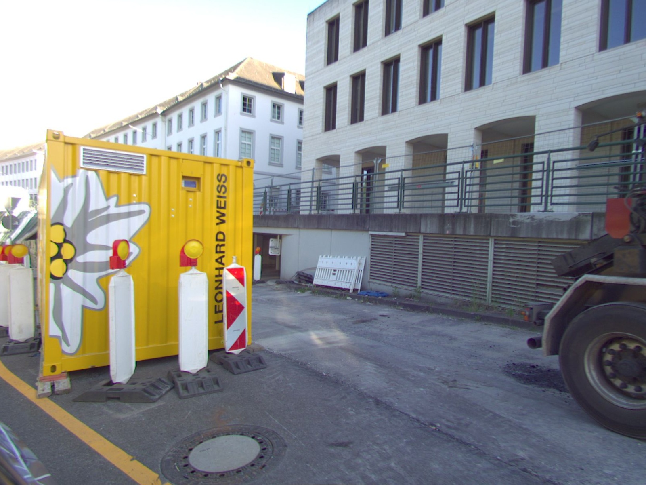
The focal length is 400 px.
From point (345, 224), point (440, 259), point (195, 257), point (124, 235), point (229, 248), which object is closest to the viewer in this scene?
point (195, 257)

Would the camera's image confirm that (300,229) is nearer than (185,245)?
No

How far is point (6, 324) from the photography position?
23.4ft

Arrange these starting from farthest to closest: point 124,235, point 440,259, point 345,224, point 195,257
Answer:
point 345,224 → point 440,259 → point 124,235 → point 195,257

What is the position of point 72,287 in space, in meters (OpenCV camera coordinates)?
(-2.74, 0.48, 4.45)

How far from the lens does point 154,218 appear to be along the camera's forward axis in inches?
196

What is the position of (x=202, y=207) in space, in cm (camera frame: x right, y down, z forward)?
(-158, -44, 531)

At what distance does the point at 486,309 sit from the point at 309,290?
6279 mm

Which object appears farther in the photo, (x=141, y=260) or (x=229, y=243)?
(x=229, y=243)

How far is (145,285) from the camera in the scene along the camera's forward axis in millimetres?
4830

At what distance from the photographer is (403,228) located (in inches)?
426

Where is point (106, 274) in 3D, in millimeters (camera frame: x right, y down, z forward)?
(-2479, 360, 4661)

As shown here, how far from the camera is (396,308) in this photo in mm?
10017

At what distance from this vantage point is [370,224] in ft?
39.3

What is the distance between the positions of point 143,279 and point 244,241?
1.36 metres

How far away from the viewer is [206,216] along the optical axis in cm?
536

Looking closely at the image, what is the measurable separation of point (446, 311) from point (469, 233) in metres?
1.80

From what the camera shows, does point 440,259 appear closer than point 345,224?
Yes

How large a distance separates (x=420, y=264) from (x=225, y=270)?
6.32 metres

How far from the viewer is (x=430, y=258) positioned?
33.4 ft

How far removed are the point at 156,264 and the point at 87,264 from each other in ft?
2.42

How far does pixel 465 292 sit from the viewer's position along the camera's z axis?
935cm

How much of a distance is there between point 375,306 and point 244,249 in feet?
18.5
